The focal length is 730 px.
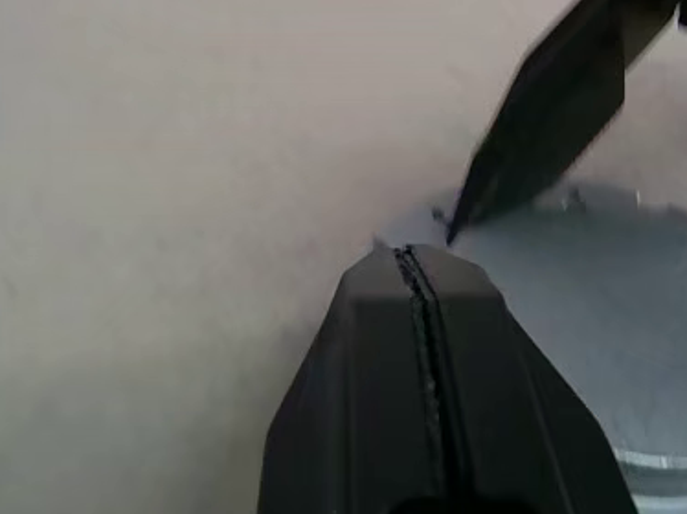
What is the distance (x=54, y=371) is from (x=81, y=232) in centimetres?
4.6

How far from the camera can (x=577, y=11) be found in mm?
148

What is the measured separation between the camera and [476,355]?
6.9cm

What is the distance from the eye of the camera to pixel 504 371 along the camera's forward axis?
0.068m

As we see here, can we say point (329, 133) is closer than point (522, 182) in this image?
No

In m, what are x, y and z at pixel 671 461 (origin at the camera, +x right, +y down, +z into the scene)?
(0.049, 0.031, 0.113)

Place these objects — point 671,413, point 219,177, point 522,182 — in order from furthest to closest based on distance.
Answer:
point 219,177, point 522,182, point 671,413

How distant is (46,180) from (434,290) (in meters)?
0.162

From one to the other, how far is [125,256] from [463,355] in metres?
0.135

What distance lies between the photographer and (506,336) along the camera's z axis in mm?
71

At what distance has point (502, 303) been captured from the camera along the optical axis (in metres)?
0.076

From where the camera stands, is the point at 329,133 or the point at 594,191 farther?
the point at 329,133

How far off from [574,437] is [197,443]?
0.101 m

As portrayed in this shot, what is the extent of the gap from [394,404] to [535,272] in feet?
0.280

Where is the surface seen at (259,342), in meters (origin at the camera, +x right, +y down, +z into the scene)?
(-0.019, 0.020, 0.169)

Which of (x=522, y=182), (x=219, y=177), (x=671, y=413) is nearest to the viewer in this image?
(x=671, y=413)

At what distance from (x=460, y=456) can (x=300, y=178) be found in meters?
0.160

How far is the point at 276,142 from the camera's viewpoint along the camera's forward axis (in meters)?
0.228

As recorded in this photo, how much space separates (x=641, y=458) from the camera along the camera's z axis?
112 millimetres

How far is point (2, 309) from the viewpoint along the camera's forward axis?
16.9cm

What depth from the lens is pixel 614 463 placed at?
6.4 centimetres

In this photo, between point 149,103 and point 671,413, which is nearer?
point 671,413

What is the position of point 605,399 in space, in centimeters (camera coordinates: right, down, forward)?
(4.2, 2.3, 12.1)
